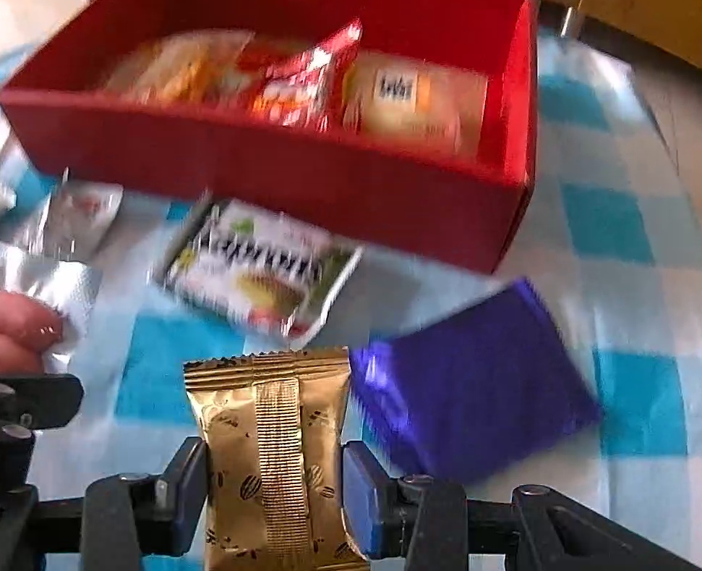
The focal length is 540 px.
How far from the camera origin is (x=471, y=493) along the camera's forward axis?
0.210m

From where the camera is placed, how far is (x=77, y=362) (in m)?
0.233

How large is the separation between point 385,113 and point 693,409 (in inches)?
8.66

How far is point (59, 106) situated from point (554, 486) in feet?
0.982

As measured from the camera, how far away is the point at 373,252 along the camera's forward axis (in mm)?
271

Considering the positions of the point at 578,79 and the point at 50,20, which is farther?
the point at 50,20

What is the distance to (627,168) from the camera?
317mm

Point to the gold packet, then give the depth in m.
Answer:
(282, 476), 0.133 m

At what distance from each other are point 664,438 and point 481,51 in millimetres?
269

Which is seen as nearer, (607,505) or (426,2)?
(607,505)

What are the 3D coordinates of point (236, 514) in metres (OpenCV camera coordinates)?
(-0.029, 0.059, 0.128)

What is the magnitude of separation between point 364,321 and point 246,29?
26.0 centimetres

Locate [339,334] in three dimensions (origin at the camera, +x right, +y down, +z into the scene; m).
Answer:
(-0.005, 0.022, 0.247)

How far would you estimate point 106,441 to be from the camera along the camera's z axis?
0.215m

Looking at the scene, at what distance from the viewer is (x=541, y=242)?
0.919ft

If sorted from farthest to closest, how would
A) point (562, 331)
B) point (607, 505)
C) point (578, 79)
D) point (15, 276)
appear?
point (578, 79), point (562, 331), point (607, 505), point (15, 276)

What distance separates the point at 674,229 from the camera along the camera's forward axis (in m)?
0.294

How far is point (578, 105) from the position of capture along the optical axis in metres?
0.348
